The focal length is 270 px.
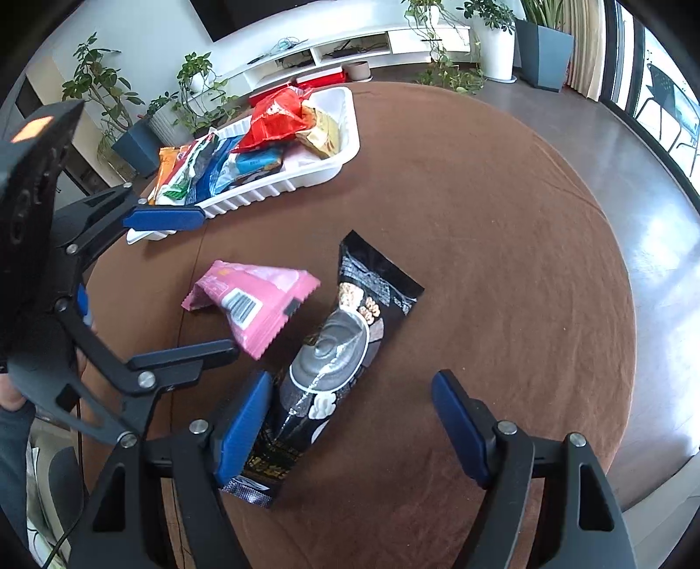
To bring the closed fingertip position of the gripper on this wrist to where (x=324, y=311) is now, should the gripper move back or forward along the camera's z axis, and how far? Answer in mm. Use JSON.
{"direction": "forward", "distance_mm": 27}

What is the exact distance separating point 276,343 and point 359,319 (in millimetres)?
69

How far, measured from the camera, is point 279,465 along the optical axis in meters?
0.103

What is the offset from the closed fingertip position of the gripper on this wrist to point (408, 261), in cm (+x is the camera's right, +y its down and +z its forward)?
(3.3, -6.2, 2.8)

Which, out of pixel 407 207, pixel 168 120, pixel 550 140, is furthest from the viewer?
pixel 168 120

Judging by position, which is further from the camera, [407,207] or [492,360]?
[407,207]

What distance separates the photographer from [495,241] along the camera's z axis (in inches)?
5.77

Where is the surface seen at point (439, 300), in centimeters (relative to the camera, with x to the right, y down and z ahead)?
(4.8, -0.2, 14.1)

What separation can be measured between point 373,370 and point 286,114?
8.58 inches

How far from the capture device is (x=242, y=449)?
7.4 cm

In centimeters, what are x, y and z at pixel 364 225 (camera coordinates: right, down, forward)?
(0.9, -5.3, 17.8)

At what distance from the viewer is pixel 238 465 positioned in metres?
0.068

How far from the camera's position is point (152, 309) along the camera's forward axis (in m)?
0.207

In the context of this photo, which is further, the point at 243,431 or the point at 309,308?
the point at 309,308

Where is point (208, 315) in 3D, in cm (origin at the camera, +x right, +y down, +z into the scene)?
(-10.8, 0.9, 18.0)

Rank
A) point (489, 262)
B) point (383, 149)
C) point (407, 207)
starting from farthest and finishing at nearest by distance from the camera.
point (383, 149) → point (407, 207) → point (489, 262)

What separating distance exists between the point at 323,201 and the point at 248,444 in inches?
6.99

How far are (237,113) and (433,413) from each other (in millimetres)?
2112

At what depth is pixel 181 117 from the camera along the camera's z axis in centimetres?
135.3

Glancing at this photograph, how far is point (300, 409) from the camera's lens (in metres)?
0.101

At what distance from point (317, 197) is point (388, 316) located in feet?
0.433

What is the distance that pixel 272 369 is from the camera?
14.9cm

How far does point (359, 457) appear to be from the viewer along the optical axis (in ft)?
0.383

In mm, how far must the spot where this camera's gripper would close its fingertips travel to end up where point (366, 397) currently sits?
13

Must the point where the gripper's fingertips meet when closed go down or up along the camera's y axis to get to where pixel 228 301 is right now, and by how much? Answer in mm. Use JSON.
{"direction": "up", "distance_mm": 38}

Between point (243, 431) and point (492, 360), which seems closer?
point (243, 431)

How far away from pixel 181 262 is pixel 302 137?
162 mm
